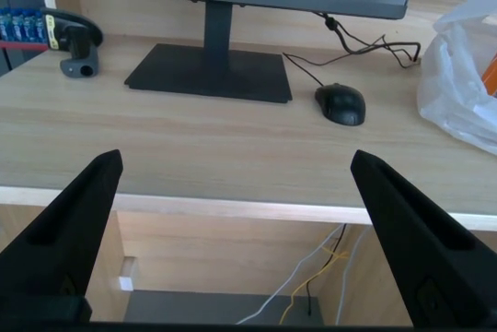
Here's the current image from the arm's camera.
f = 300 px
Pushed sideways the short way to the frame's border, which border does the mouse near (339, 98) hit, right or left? right
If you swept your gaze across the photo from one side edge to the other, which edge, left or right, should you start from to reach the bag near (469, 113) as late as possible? left
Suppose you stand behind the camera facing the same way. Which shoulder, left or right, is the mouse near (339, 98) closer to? right
